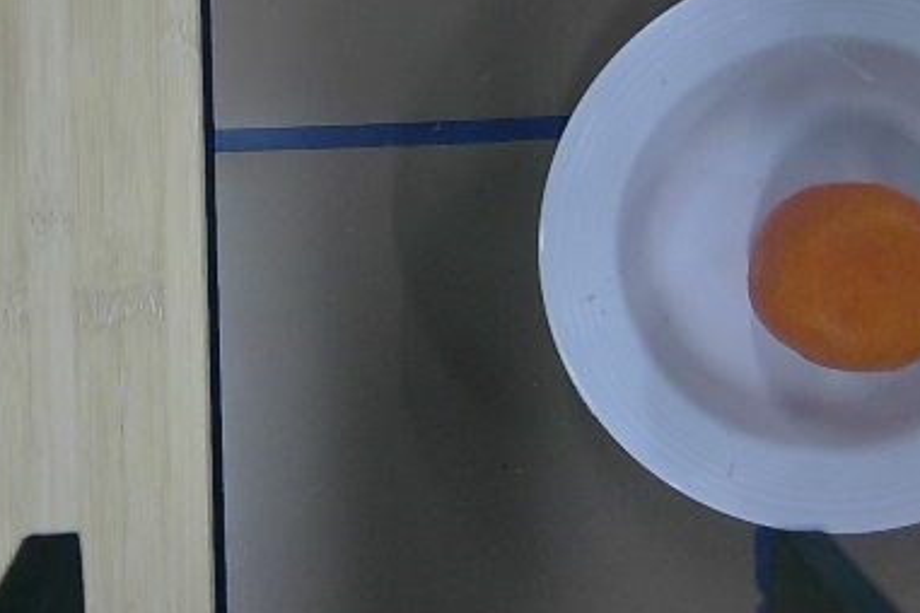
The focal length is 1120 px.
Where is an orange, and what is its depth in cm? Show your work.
Position in the image: (856, 264)
Edge pixels: (857, 184), (857, 370)
Span in the image = 370 - 184 = 186 px
True span ~ 7.1 cm
Depth = focal length * true span / span in the image = 1120 * 7.1 / 186 = 42.8 cm
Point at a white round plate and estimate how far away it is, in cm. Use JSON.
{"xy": [795, 76], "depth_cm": 46.5}
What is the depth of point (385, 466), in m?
0.49
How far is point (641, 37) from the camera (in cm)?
44.9
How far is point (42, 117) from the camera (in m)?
0.47
